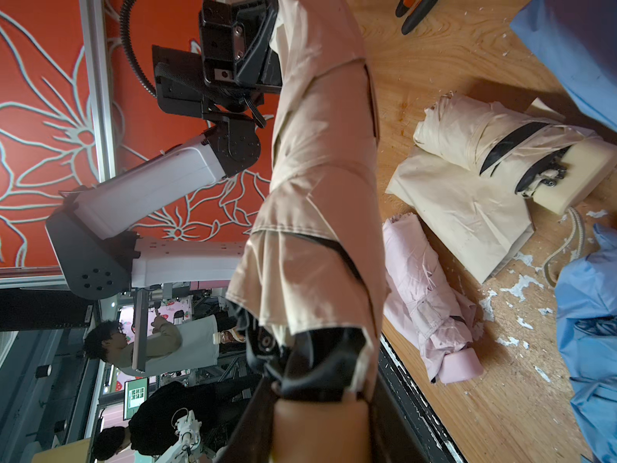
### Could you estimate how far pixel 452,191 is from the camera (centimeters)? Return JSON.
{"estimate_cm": 27.7}

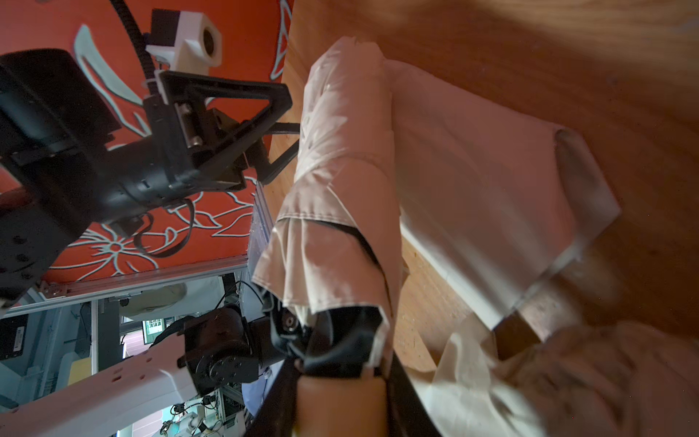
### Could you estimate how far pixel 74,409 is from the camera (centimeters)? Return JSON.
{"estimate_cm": 23.7}

